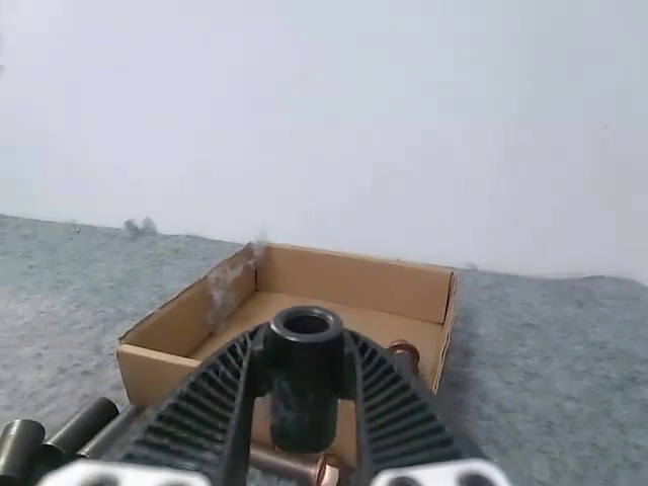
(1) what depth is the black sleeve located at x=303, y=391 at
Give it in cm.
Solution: 11.4 centimeters
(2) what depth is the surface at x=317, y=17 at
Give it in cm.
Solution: 41.8 centimeters
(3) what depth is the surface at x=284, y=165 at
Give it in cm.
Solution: 48.2 centimeters
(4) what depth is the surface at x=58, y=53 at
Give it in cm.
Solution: 49.4 centimeters
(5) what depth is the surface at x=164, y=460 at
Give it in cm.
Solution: 7.9 centimeters
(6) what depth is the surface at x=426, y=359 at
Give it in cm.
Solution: 30.9 centimeters
